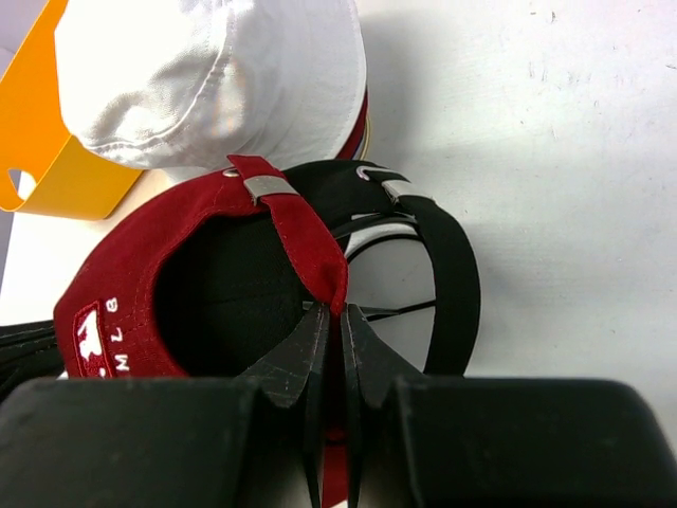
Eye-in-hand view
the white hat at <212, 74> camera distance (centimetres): 24.2
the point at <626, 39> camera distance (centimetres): 33.3
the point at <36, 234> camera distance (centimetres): 68.0
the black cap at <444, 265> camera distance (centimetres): 16.3
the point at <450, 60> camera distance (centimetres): 40.0
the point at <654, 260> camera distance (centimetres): 30.1
